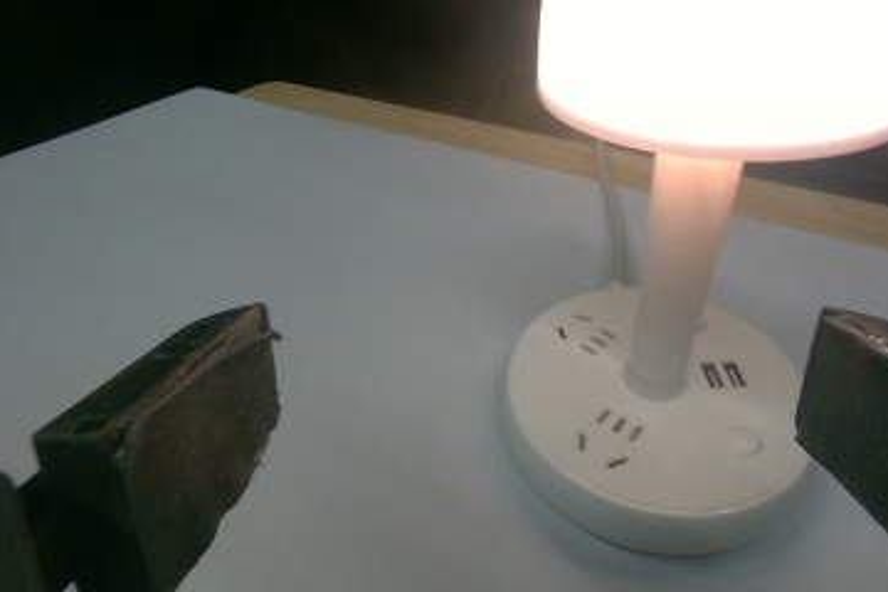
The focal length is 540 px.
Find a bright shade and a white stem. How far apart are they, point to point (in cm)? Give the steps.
Bright shade: pixel (721, 80), depth ≈ 10.9 cm
White stem: pixel (694, 181), depth ≈ 14.6 cm
Offset in the image plane ≈ 1.6 cm
Depth offset = 14.6 - 10.9 = 3.7 cm
Distance = sqrt(offset in the image plane^2 + depth offset^2) = sqrt(1.6^2 + 3.7^2) = 4.0 cm
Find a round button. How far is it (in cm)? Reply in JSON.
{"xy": [743, 440], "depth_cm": 18.7}
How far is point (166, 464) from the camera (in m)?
0.060
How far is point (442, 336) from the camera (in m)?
0.277
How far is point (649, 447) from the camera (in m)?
0.186
